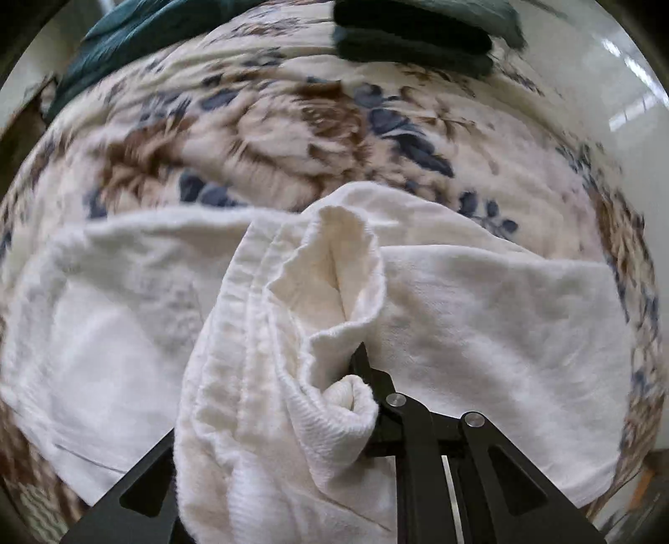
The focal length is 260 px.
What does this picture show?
A black gripper is pinching a bunched-up piece of white fabric above a floral blanket.
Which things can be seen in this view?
White garment, floral blanket, dark folded fabrics, black gripper
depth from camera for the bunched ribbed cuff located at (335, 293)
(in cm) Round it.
11
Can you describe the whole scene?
White clothing lies on a fuzzy cream blanket printed with brown flowers and dark blue leaves, and a black gripper holds part of it bunched up. Dark green and black fabrics sit at the far side of the blanket. A pale, shiny surface shows around the blanket's edge.
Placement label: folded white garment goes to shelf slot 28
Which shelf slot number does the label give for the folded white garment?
Slot 28
